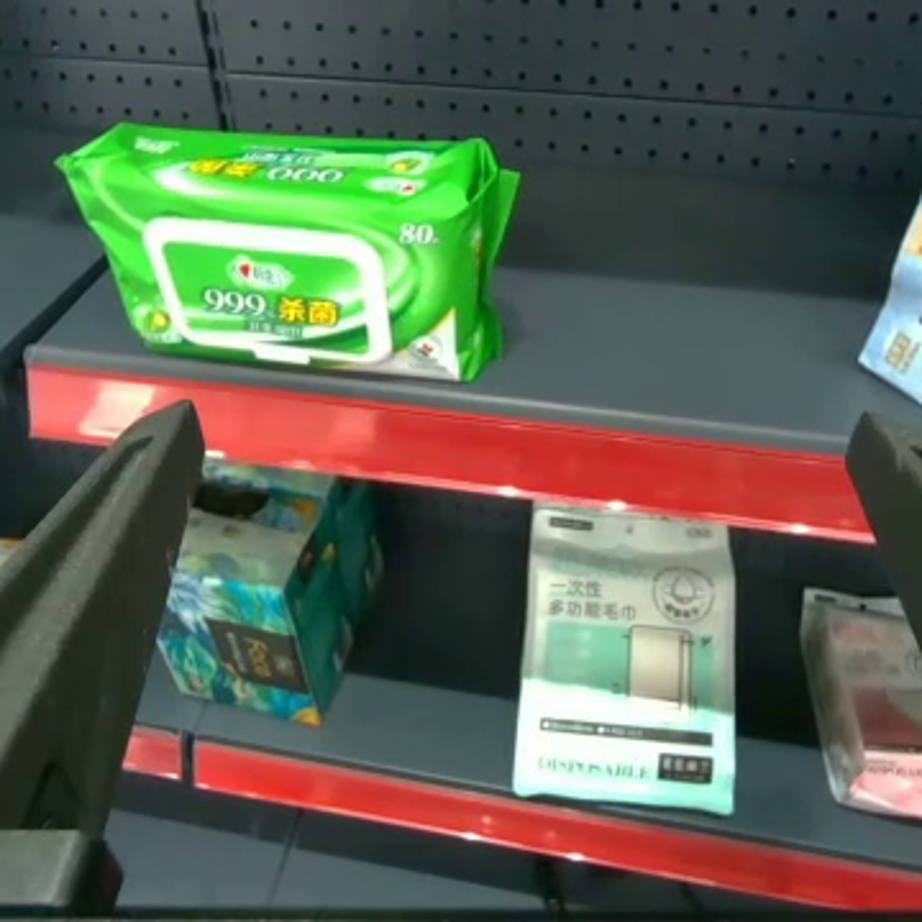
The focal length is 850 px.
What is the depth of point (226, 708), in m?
0.744
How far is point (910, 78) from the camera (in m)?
0.549
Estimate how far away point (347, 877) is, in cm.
99.8
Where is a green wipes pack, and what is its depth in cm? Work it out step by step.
Location: (300, 247)
Endpoints: (104, 241), (493, 261)
Span in the image = sqrt((493 - 104)^2 + (261 - 241)^2) = 390 px
Physical span: about 18.9 cm
Depth = focal length * physical span / span in the image = 850 * 18.9 / 390 = 41.2 cm
